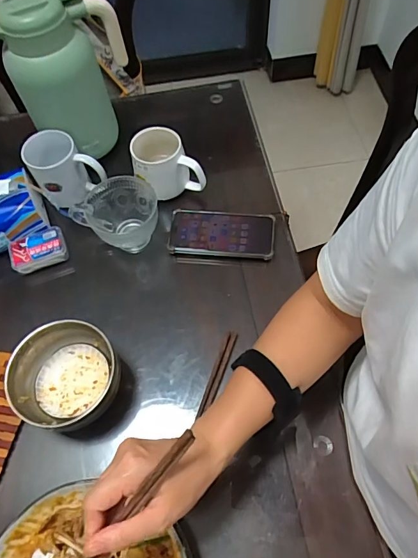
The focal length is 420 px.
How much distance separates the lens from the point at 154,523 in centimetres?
34.1

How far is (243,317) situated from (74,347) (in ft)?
0.785

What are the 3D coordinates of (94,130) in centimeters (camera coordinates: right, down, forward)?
(-21.0, -27.1, 77.2)

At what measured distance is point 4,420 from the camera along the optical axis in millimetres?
563

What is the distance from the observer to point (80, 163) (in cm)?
69.7

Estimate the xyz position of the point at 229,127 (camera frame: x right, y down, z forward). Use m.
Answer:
(0.047, -0.346, 0.955)

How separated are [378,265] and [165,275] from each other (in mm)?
431

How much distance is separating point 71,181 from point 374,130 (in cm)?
177.1

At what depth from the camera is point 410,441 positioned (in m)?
0.272

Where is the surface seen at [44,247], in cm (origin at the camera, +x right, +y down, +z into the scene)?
(-25.9, -4.9, 66.4)

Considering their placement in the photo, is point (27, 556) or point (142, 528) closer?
point (142, 528)

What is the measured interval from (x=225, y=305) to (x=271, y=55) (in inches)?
69.96

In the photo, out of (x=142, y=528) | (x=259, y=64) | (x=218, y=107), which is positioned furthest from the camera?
(x=259, y=64)

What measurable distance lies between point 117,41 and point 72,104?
0.125 m

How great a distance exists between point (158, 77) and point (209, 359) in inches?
75.09

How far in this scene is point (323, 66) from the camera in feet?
6.256

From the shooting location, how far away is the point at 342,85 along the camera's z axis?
192.9 cm

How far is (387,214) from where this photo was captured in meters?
0.295

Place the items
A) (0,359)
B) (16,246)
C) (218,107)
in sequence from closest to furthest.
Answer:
(0,359) < (16,246) < (218,107)

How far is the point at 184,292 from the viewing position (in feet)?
2.148

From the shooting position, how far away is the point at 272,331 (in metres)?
0.422

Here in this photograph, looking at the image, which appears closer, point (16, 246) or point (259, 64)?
point (16, 246)

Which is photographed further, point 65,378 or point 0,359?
point 0,359
